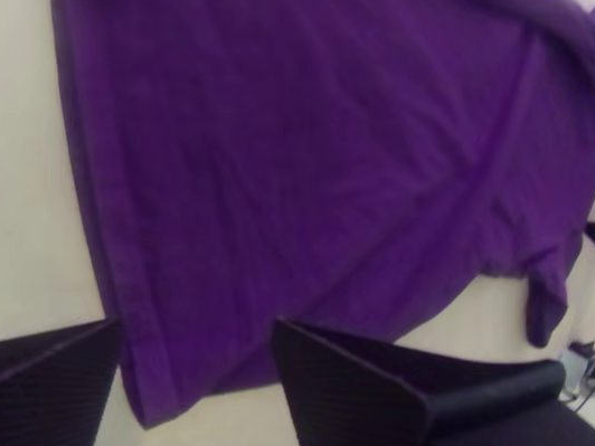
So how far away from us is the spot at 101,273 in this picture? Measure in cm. 19.3 cm.
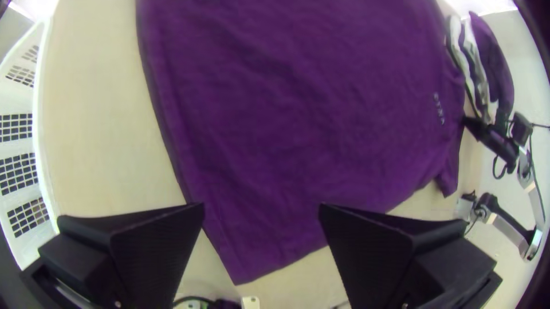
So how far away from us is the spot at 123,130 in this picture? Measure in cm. 18.7 cm.
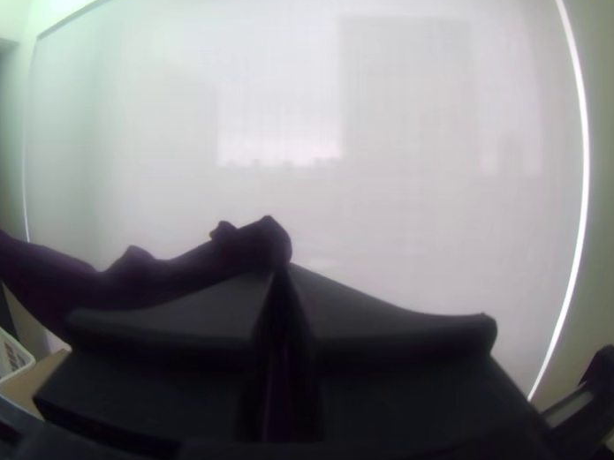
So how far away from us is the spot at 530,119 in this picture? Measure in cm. 51.8 cm.
